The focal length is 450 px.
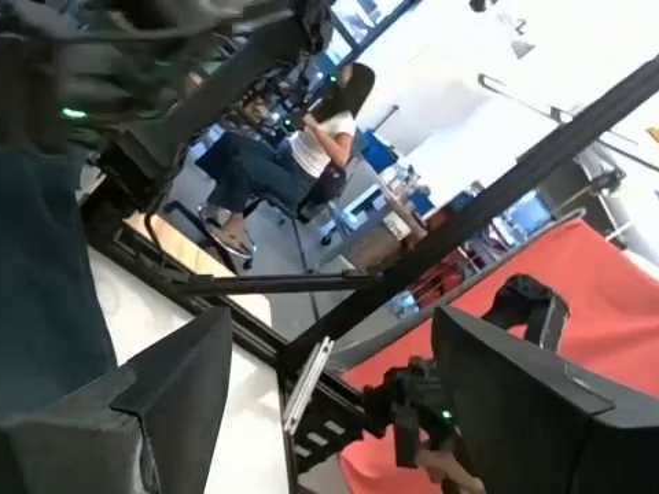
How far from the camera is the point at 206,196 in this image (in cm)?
226.6

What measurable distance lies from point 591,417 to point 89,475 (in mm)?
61

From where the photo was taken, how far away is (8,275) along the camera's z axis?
372mm

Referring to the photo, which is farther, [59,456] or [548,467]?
[548,467]

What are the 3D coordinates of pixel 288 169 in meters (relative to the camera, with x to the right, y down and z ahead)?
(-0.216, -0.403, 2.308)

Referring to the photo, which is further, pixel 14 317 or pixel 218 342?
pixel 14 317

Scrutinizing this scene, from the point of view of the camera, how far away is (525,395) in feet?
0.238

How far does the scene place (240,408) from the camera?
22.81 inches

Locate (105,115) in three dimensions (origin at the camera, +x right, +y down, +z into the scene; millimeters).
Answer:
(-154, -90, 292)

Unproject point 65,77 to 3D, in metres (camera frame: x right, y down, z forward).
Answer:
(-0.170, -0.109, 0.271)

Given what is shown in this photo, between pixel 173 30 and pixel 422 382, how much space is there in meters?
0.703

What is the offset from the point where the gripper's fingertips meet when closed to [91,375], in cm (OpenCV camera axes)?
(-22.2, 9.9, 28.2)

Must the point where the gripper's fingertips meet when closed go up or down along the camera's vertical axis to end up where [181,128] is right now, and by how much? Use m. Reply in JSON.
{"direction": "up", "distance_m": 0.149}

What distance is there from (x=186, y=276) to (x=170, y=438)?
1.790 ft

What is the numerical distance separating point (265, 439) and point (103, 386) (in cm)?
57.3

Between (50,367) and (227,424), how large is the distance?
238 mm

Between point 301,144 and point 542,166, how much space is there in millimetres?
1787

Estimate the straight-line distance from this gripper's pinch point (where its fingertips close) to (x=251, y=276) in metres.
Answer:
0.519

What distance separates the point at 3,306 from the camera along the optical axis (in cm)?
35.4

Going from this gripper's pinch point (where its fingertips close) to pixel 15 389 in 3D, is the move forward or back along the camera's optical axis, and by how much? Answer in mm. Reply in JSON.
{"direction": "forward", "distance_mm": 211}

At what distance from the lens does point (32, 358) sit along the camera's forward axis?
1.155 feet

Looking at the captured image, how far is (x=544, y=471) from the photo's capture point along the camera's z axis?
69 mm

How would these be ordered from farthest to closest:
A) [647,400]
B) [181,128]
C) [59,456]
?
[181,128]
[647,400]
[59,456]

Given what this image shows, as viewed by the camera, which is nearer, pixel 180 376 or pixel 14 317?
pixel 180 376

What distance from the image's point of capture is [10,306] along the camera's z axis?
359 mm

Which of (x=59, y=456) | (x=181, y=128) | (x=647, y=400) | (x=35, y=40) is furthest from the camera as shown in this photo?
(x=181, y=128)

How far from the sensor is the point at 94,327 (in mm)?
420
